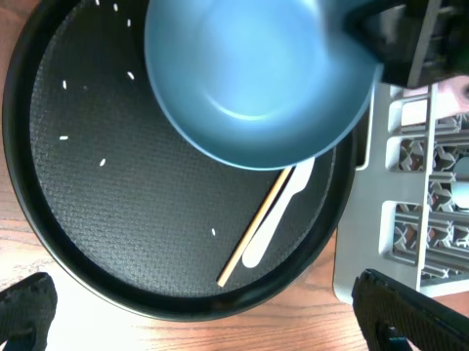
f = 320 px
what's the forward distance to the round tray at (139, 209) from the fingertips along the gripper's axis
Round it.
~18 centimetres.

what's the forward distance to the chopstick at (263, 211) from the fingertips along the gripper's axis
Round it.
~22 centimetres.

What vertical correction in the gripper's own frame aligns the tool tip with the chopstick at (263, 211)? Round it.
11 centimetres down.

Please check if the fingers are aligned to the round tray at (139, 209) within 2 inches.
No.

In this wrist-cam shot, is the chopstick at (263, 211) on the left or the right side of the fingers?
Right.

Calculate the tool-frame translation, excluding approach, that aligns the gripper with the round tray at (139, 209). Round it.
6 centimetres to the left, 8 centimetres down.

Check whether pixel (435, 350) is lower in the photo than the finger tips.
Yes.

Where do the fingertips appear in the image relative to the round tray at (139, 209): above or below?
Below.

